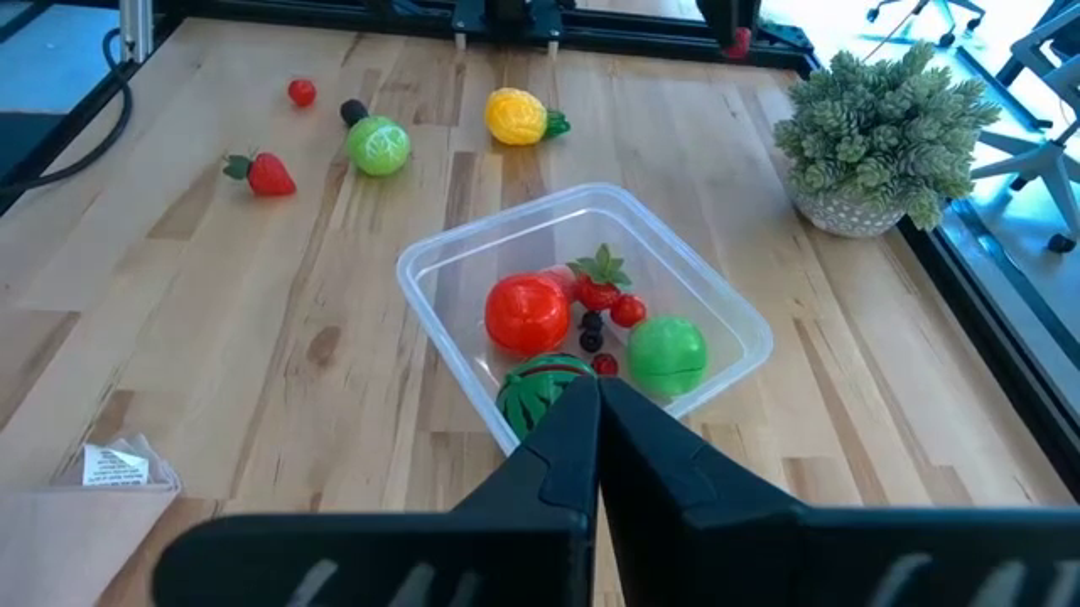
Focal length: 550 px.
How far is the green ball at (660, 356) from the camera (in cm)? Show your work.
Real span: about 4.4 cm
Opposite edges: (628, 356), (707, 356)
Span in the image = 707 - 628 = 79 px
Depth = focal length * real span / span in the image = 550 * 4.4 / 79 = 30.6 cm
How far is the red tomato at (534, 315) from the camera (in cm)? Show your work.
Real span: about 5.2 cm
Opposite edges: (485, 315), (569, 315)
Span in the image = 569 - 485 = 84 px
Depth = focal length * real span / span in the image = 550 * 5.2 / 84 = 34.0 cm
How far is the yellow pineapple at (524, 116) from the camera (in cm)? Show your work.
Real span: about 7.5 cm
Opposite edges: (485, 116), (562, 116)
Span in the image = 562 - 485 = 77 px
Depth = focal length * real span / span in the image = 550 * 7.5 / 77 = 53.6 cm
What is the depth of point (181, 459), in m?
0.297
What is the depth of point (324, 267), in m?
0.397
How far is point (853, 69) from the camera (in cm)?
42.5
